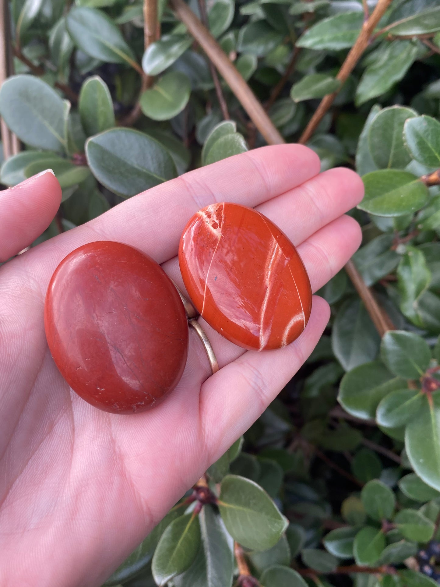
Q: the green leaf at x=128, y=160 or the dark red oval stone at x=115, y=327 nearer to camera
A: the dark red oval stone
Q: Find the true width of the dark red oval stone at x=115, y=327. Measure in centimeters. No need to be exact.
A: It measures about 4 cm.
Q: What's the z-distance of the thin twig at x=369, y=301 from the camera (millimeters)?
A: The depth is 215 mm.
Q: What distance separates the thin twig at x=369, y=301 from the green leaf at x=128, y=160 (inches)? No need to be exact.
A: It's about 4 in.
